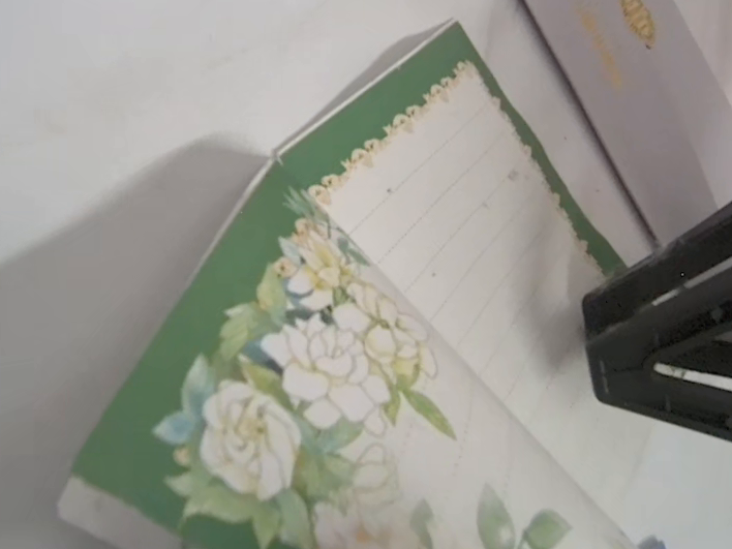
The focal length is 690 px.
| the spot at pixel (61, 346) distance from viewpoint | 11.5 centimeters |
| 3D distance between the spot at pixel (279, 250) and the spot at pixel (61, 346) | 3.8 centimeters |
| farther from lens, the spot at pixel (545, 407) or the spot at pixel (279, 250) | The spot at pixel (545, 407) |
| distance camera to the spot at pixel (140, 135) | 13.1 centimeters |
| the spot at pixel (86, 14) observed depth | 13.0 centimeters |
